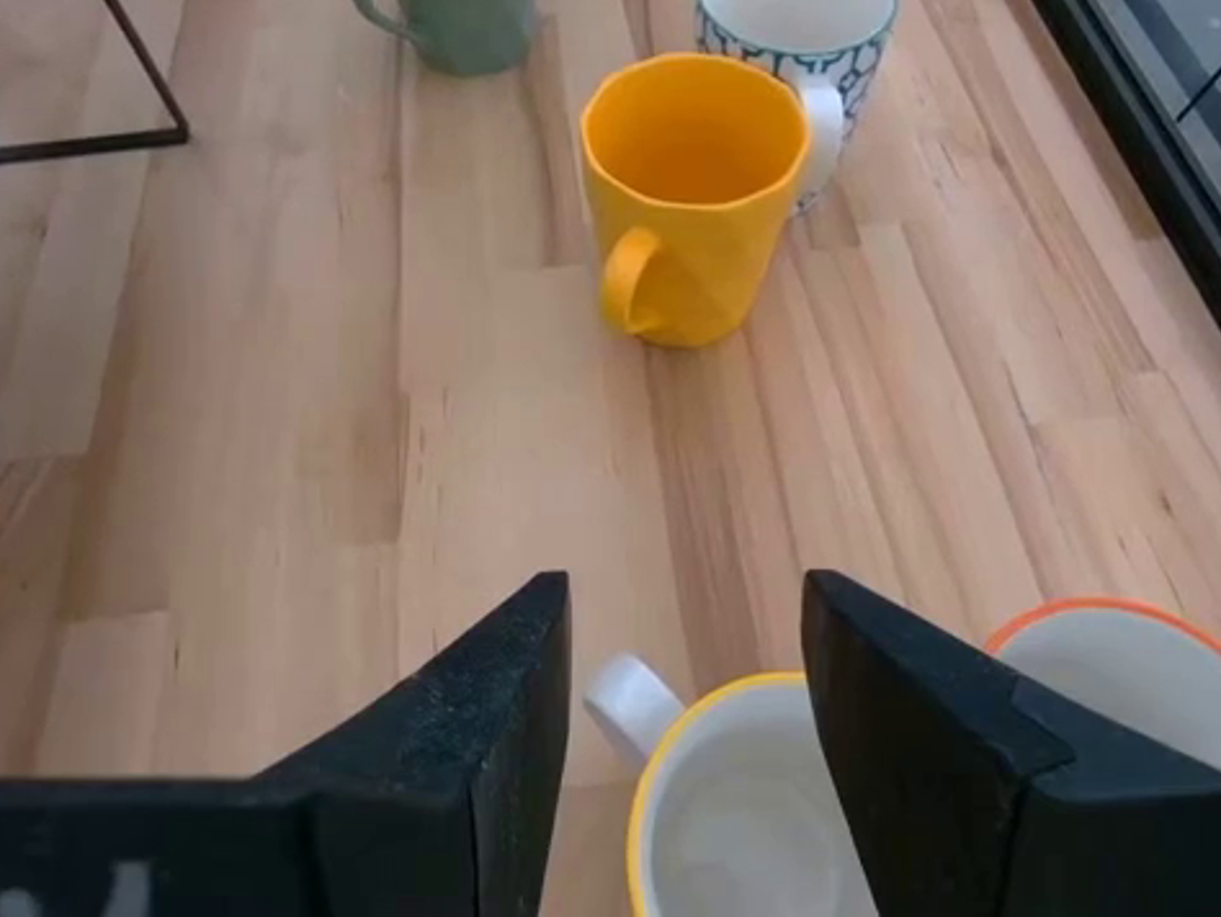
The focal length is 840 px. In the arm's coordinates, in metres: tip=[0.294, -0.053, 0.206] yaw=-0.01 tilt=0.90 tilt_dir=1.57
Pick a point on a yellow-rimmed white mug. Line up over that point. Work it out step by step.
Yellow-rimmed white mug: at (740, 841)
Where the gripper would land: (674, 766)
Gap right in the image ≈ 0.024 m
Gap up in the image ≈ -0.007 m
Image right, in the arm's axes = (cos(yaw), sin(yaw)) = (cos(-0.01), sin(-0.01)) = (1.000, -0.010)
Image up, in the arm's axes = (-sin(yaw), cos(yaw)) = (0.010, 1.000)
Move = gap right × image right + gap up × image up = 0.024 × (1.000, -0.010) + (-0.007) × (0.010, 1.000) = (0.024, -0.007) m
Goal = tip + move = (0.294, -0.053) + (0.024, -0.007) = (0.318, -0.060) m
Distance to move = √(0.024² + (-0.007)²) = 0.025 m
Already lined up (within 0.02 m)? 0.025 ≥ 0.02, so no
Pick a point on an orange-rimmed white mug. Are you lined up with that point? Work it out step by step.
Orange-rimmed white mug: at (1119, 655)
Where the gripper would land: (674, 766)
Gap right in the image ≈ 0.124 m
Gap up in the image ≈ 0.031 m
Image right, in the arm's axes = (cos(yaw), sin(yaw)) = (cos(-0.01), sin(-0.01)) = (1.000, -0.010)
Image up, in the arm's axes = (-sin(yaw), cos(yaw)) = (0.010, 1.000)
Move = gap right × image right + gap up × image up = 0.124 × (1.000, -0.010) + 0.031 × (0.010, 1.000) = (0.124, 0.030) m
Goal = tip + move = (0.294, -0.053) + (0.124, 0.030) = (0.418, -0.023) m
Distance to move = √(0.124² + 0.030²) = 0.128 m
Lined up (within 0.02 m)? 0.128 ≥ 0.02, so no
